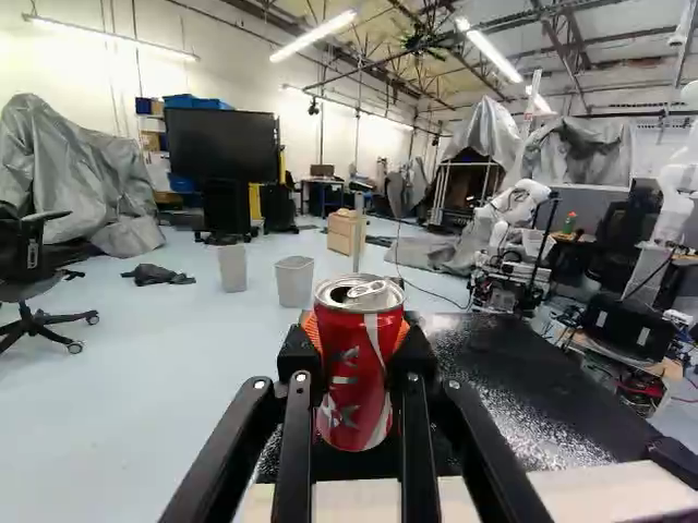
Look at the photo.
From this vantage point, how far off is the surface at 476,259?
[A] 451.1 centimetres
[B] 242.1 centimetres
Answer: B
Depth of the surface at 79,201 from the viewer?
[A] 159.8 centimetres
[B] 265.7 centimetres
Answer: B
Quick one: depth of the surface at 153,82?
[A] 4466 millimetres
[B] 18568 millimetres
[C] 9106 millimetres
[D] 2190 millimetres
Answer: A
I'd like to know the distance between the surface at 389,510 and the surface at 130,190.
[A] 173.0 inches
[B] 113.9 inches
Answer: A
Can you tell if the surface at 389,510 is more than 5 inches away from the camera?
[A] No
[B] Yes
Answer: B
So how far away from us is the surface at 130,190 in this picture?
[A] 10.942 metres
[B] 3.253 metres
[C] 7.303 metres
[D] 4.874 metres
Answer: B
